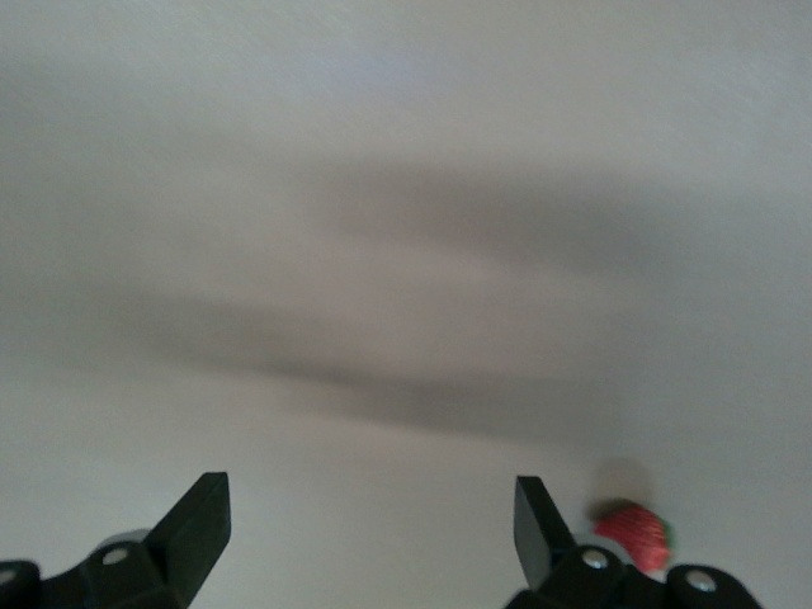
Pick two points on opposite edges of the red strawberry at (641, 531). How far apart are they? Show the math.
True size ≈ 2.6 cm
Edges: (626, 550), (655, 514)
Apparent size = sqrt((655 - 626)^2 + (550 - 514)^2) = 46 px
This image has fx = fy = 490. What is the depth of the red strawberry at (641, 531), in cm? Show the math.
Depth = focal length * true size / apparent size = 490 * 2.6 / 46 = 27.7 cm
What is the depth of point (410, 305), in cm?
22.2
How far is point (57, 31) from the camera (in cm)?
17.7
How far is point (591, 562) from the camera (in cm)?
10.2
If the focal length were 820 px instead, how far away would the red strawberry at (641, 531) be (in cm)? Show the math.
Depth = focal length * true size / apparent size = 820 * 2.6 / 46 = 46.3 cm
